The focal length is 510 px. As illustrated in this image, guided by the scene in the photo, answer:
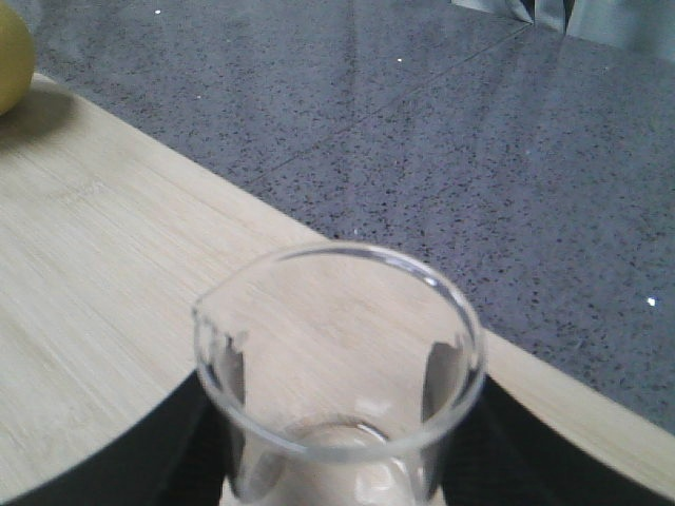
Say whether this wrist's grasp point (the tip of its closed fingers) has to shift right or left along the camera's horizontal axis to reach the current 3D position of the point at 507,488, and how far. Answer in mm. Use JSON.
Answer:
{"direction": "right", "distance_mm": 23}

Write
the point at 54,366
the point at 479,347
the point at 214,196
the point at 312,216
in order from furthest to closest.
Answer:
the point at 312,216 > the point at 214,196 > the point at 54,366 > the point at 479,347

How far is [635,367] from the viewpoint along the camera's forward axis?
0.177 meters

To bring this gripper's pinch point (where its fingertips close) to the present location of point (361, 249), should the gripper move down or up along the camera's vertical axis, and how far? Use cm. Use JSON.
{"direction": "up", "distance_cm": 3.0}

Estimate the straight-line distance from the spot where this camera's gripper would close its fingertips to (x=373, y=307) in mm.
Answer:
20

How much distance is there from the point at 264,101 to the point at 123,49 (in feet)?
0.456

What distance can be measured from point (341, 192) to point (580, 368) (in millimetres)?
131

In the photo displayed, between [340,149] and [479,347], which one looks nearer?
[479,347]

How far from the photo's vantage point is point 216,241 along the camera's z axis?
196 mm

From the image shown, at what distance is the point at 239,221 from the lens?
205 mm

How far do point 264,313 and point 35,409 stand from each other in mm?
78

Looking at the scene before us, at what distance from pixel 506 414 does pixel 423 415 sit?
0.147 ft

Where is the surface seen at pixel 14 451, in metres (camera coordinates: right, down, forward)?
(-0.084, 0.054, 0.134)

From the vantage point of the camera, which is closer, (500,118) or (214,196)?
(214,196)

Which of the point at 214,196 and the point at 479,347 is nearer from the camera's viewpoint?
the point at 479,347

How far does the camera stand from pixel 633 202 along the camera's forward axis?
24.9 cm

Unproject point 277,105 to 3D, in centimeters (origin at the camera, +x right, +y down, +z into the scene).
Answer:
(-3.9, -8.5, 32.2)

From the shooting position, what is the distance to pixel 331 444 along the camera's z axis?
129 mm

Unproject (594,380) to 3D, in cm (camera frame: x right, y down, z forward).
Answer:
(8.4, 4.6, 17.3)

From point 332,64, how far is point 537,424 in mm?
329

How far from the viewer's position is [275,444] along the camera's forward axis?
77 millimetres

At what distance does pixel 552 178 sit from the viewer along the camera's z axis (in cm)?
26.4

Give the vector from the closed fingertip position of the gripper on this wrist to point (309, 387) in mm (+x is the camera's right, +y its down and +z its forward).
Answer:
(-9, 6, 18)

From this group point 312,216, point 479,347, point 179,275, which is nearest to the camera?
point 479,347

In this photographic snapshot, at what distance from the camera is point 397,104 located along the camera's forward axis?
32.6cm

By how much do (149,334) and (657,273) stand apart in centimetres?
19.6

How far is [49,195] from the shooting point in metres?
0.220
